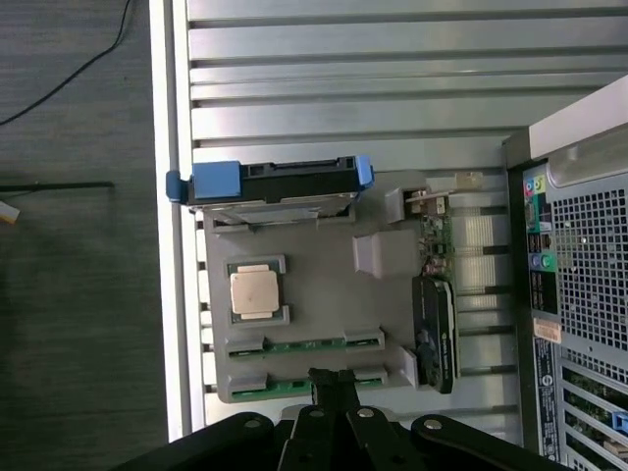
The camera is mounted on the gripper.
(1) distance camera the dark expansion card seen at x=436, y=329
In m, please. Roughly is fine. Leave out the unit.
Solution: 0.30
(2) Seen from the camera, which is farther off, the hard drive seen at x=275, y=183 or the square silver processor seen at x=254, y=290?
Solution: square silver processor
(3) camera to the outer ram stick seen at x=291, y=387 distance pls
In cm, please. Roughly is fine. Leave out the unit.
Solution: 35
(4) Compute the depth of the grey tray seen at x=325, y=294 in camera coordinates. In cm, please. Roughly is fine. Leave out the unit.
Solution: 37
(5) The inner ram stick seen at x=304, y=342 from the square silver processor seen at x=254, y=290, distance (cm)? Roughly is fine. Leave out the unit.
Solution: 7
